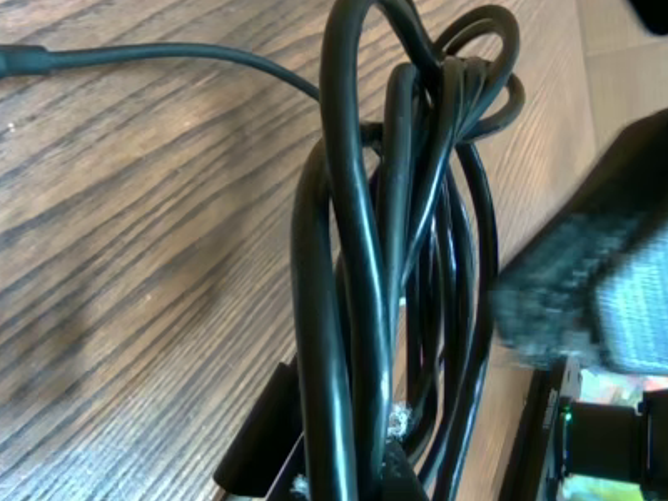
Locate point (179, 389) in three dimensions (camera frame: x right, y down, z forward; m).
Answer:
(-0.048, 0.043, 0.169)

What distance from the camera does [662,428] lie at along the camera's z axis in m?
0.391

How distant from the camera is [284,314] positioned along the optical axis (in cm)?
21.2

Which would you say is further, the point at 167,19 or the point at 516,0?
the point at 516,0

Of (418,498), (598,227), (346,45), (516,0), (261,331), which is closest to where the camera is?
(418,498)

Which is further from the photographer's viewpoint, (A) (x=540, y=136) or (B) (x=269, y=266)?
(A) (x=540, y=136)

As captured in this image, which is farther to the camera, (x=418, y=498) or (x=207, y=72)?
(x=207, y=72)

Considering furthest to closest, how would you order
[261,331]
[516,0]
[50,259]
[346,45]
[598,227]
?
[516,0]
[261,331]
[50,259]
[598,227]
[346,45]

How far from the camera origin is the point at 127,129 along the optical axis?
15.9cm

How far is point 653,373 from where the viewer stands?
0.083 m

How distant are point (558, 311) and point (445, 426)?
0.043m

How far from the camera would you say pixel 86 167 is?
14.8 cm

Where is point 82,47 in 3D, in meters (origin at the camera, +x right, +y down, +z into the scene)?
(-0.067, -0.054, 0.149)

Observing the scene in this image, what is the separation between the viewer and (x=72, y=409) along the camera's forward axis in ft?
0.462

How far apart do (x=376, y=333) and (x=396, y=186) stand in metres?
0.027

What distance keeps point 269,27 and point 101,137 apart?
8.9 centimetres

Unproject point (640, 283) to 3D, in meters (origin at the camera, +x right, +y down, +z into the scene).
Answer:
(0.048, 0.005, 0.083)

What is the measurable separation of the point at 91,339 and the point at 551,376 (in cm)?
44.2

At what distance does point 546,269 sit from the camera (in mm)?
110

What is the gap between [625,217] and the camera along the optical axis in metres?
0.115

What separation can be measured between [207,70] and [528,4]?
455mm

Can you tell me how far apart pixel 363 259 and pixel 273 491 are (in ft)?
0.110

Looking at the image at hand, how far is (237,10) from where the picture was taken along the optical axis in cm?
19.8
